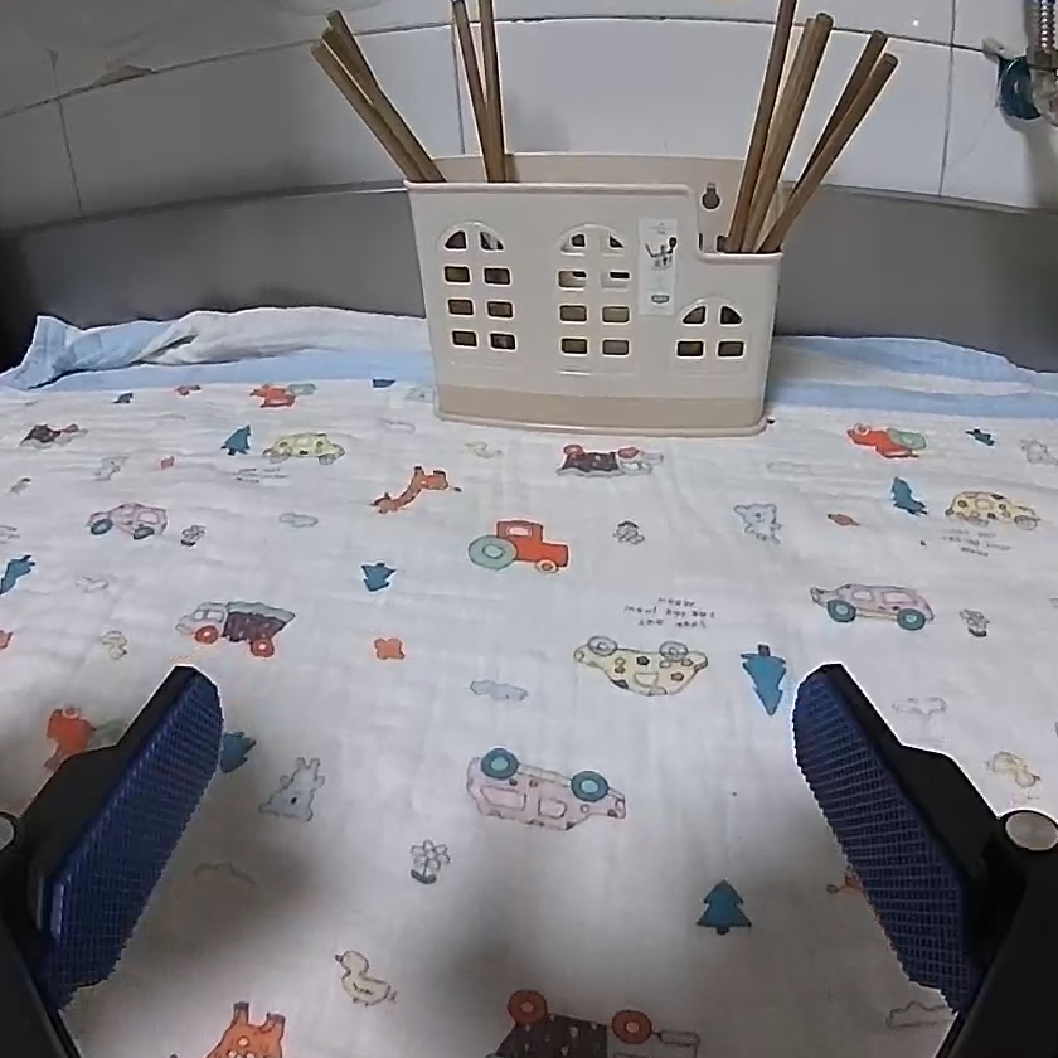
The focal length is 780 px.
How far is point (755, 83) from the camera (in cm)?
44.1
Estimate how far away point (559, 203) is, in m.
0.365
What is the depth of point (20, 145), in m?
0.529
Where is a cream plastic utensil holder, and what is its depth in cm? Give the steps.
Position in the image: (577, 299)
Opposite edges: (424, 290), (775, 297)
Span in the image = sqrt((775 - 424)^2 + (297 - 290)^2) = 351 px
Physical span: about 18.9 cm
Depth = focal length * physical span / span in the image = 780 * 18.9 / 351 = 42.0 cm
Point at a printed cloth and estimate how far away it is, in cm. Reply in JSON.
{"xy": [506, 935], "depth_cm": 20.7}
